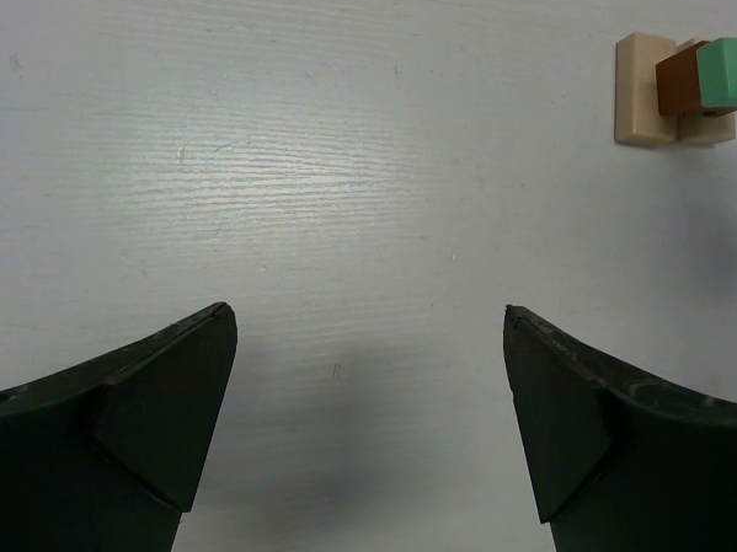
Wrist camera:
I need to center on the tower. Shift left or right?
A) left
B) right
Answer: B
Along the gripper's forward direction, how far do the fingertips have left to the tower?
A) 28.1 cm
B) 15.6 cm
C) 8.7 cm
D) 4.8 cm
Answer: B
